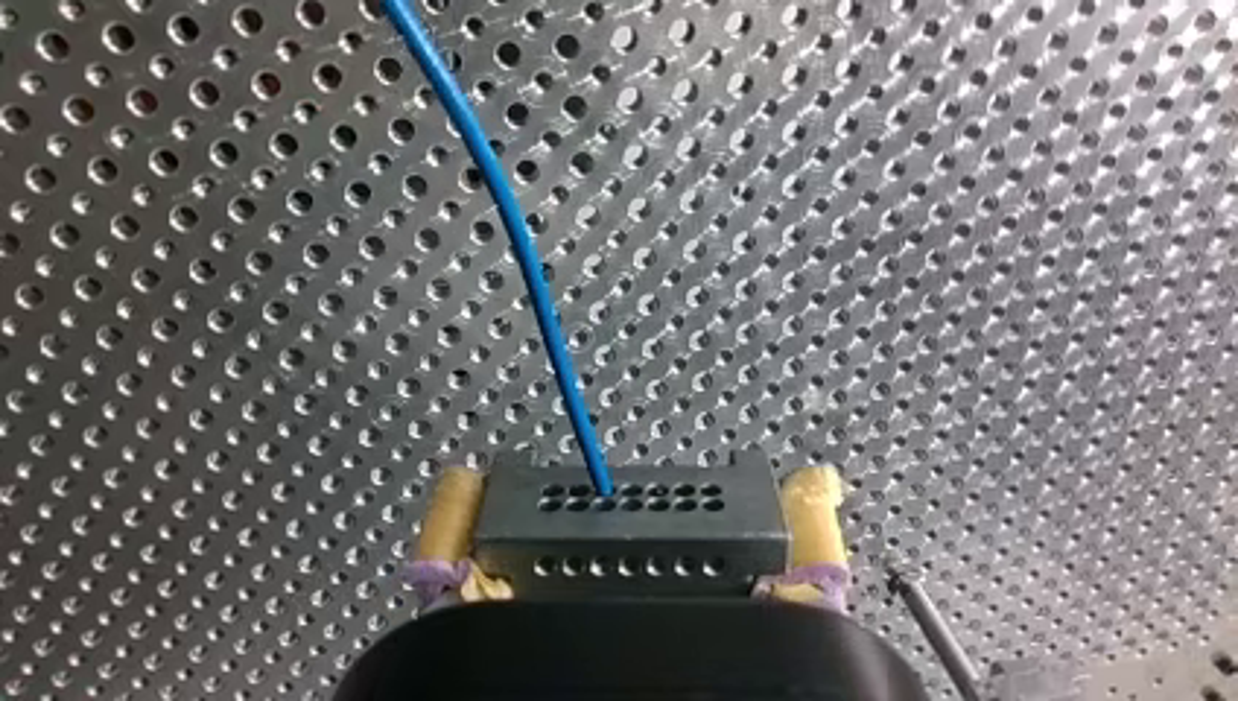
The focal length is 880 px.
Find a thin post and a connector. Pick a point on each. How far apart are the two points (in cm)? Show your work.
Thin post: pixel (929, 638), depth: about 42.1 cm
Connector: pixel (629, 541), depth: about 11.4 cm
Difference in the image plane: about 17.9 cm
Depth difference = 42.1 - 11.4 = 30.7 cm
Total distance = sqrt(difference in the image plane^2 + depth difference^2) = sqrt(17.9^2 + 30.7^2) = 35.5 cm
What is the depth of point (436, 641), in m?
0.079
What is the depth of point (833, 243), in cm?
35.1
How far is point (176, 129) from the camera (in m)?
0.294
